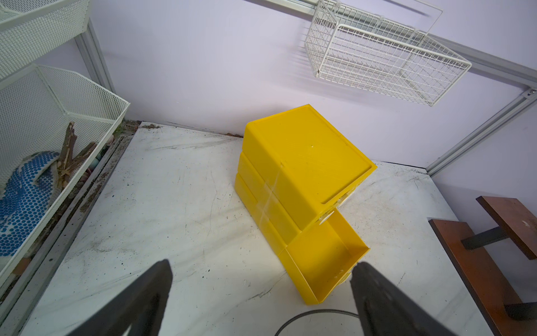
Question: sideways move needed to align with the matt yellow plastic drawer at [310, 166]? No need to be exact. Tell me briefly.
Answer: Something like 8 cm right.

